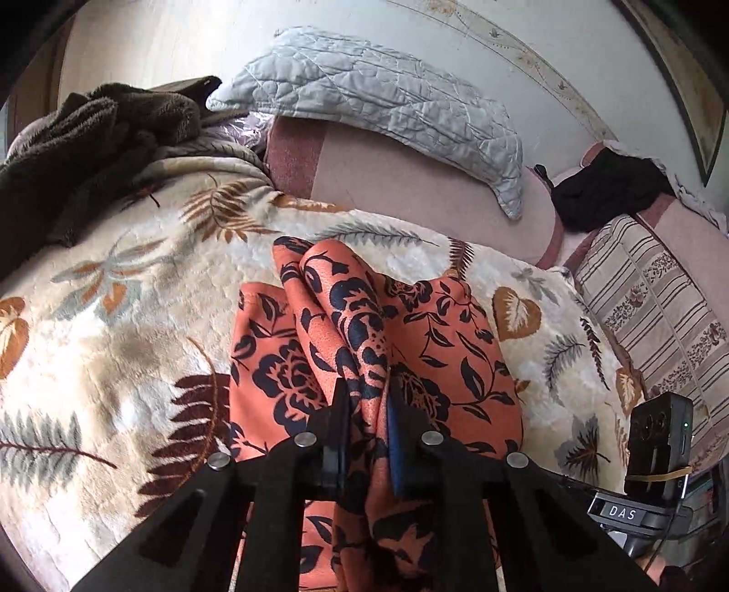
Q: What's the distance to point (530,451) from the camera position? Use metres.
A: approx. 0.248 m
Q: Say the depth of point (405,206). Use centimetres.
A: approx. 52.3 cm
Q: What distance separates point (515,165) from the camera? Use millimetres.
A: approx. 441 mm
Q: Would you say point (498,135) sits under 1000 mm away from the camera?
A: yes
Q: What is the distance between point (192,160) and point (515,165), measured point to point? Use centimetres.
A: approx. 58.9 cm
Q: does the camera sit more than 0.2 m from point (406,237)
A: yes
